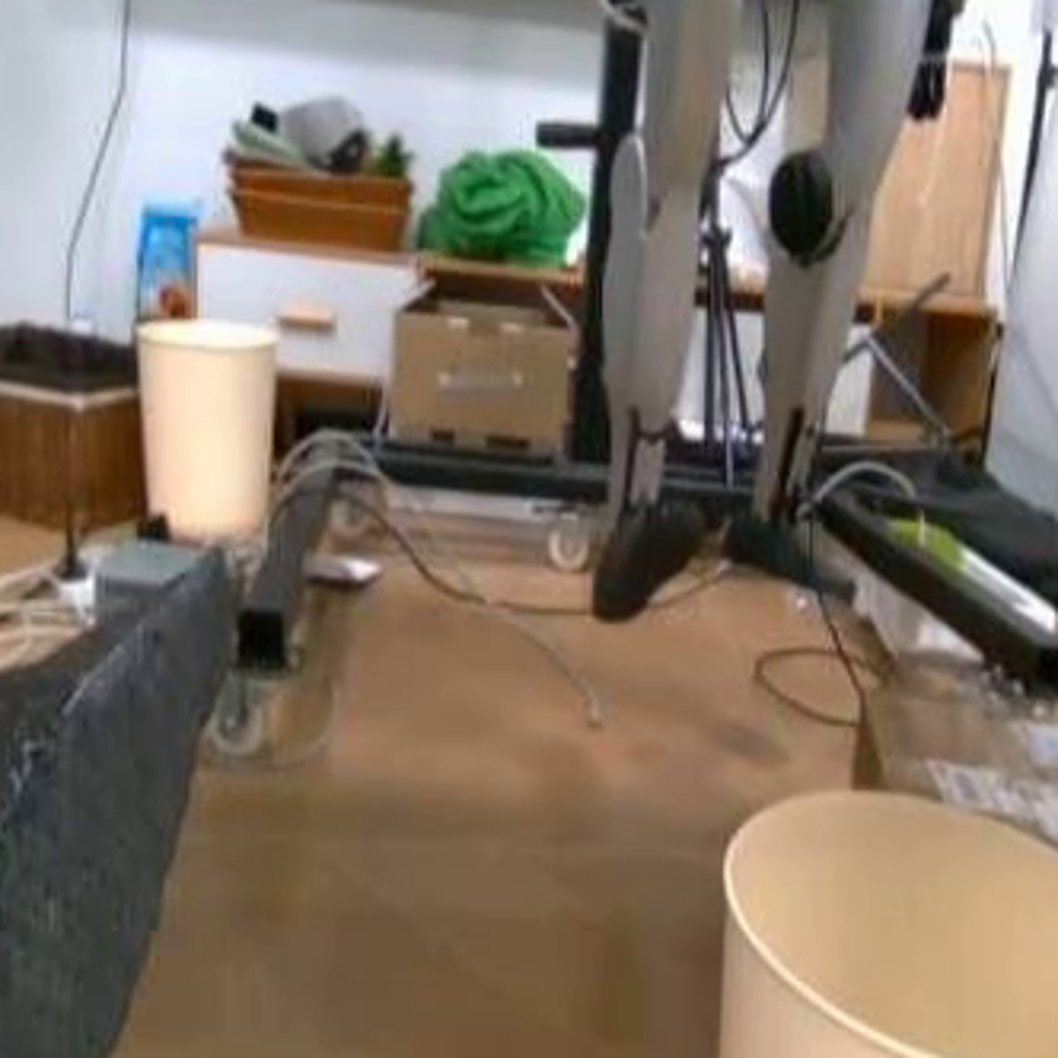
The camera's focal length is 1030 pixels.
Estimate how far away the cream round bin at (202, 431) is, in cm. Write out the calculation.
Physical size ≈ 21.8 cm
Edges: (144, 431), (272, 431)
Size in the image = 272 - 144 = 128 px
Distance from the camera = focal length × physical size / size in the image = 1030 × 21.8 / 128 = 175.4 cm
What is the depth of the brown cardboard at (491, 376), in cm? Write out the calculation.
Physical size ≈ 36.6 cm
Edges: (392, 369), (570, 383)
Size in the image = √((570 - 392)² + (383 - 369)²) = 179 px
Distance from the camera = focal length × physical size / size in the image = 1030 × 36.6 / 179 = 210.6 cm
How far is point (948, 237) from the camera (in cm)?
242.3
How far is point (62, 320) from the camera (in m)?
2.543
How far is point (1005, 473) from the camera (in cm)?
245.0
